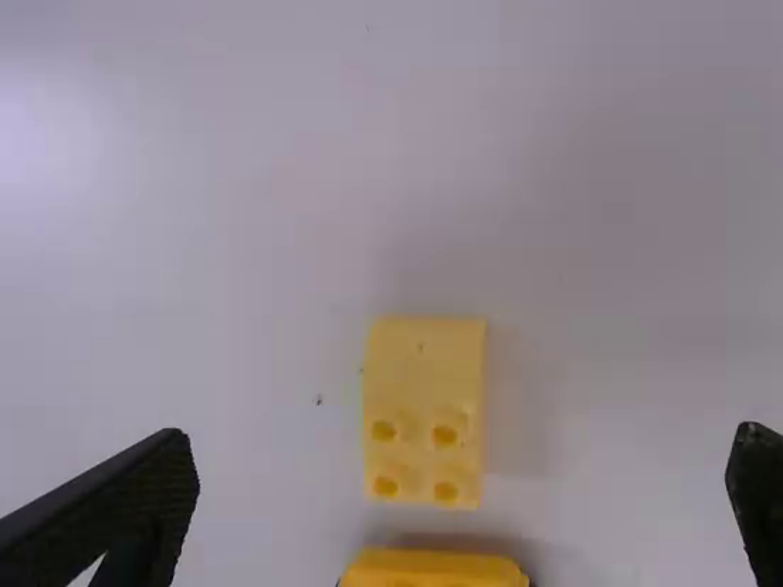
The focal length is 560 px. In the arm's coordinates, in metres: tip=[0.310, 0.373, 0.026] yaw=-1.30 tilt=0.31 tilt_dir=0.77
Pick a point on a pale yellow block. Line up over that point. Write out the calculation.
Pale yellow block: pixel (423, 403)
Where the gripper would land: (485, 364)
Error right in the picture ≈ -0.015 m
Error up in the picture ≈ -0.009 m
Picture right, in the arm's axes = (cos(yaw), sin(yaw)) = (cos(-1.30), sin(-1.30)) = (0.267, -0.964)
Picture up, in the arm's axes = (-sin(yaw), cos(yaw)) = (0.964, 0.267)
Move = error right × picture right + error up × picture up = -0.015 × (0.267, -0.964) + (-0.009) × (0.964, 0.267) = (-0.013, 0.012) m
New position = tip + move = (0.310, 0.373) + (-0.013, 0.012) = (0.297, 0.385) m
Distance to move = √((-0.013)² + 0.012²) = 0.018 m
Already lined up (within 0.02 m)? 0.018 < 0.02, so yes
